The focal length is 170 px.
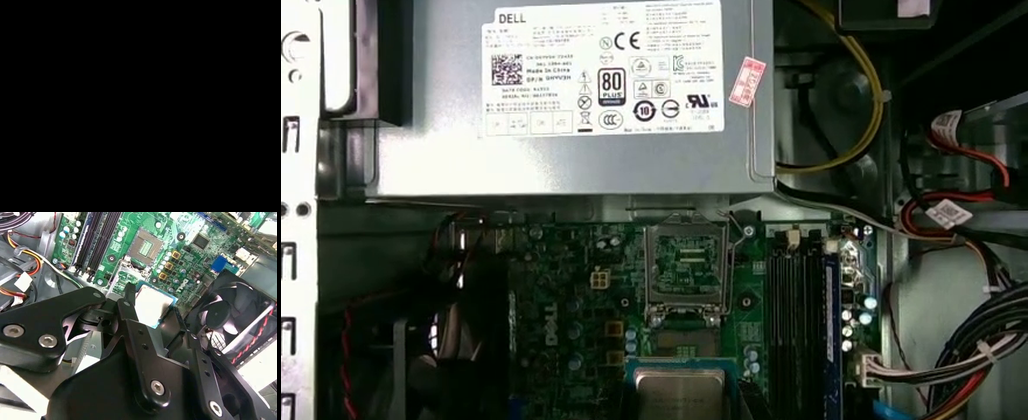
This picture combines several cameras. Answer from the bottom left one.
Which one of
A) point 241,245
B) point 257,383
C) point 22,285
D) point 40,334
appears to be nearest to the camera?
point 40,334

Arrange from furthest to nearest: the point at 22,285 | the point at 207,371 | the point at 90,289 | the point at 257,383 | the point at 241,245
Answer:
the point at 257,383 > the point at 241,245 > the point at 22,285 > the point at 90,289 > the point at 207,371

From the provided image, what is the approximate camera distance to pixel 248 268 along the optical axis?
0.230 meters

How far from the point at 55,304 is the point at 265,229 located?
0.282m

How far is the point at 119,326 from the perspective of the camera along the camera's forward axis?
95 mm

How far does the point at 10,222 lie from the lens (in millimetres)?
179

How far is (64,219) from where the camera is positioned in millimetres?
228

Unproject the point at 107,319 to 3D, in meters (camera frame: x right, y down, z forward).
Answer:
(-0.019, 0.003, 0.109)

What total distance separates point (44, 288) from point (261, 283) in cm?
31.9

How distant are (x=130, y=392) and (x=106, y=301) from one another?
65mm

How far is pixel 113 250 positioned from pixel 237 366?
0.710 feet

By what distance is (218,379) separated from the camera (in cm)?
10.4

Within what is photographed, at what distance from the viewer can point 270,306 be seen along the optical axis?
0.144 m

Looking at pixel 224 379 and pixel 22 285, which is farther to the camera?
pixel 22 285

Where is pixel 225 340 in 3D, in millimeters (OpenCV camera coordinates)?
(93, 27, 180)

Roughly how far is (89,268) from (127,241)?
0.069m

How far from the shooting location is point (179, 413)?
6.5 centimetres

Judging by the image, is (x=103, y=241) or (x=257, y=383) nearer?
(x=103, y=241)

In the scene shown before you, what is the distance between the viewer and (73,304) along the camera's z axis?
0.089 meters

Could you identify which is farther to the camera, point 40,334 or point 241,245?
point 241,245

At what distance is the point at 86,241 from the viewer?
0.779 ft

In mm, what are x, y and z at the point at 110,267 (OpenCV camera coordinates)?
(-42, -74, 266)

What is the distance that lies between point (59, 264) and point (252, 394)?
0.270m
